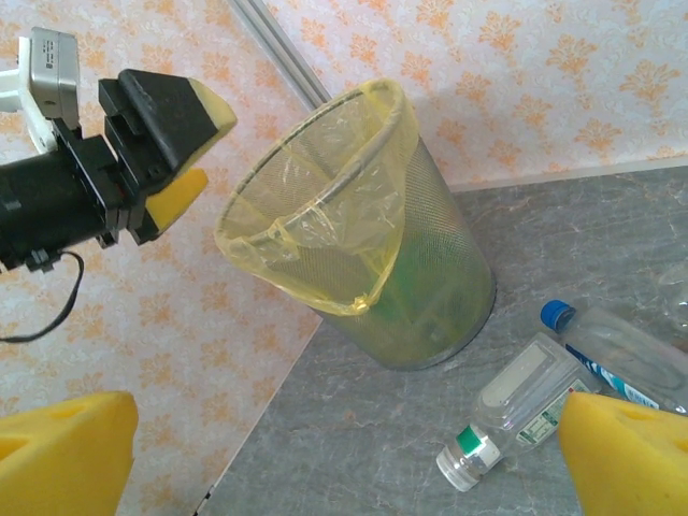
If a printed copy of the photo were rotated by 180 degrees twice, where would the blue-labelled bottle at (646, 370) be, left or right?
right
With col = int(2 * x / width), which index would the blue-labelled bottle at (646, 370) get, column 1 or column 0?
column 1
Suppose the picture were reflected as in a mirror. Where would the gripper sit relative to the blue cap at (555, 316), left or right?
right
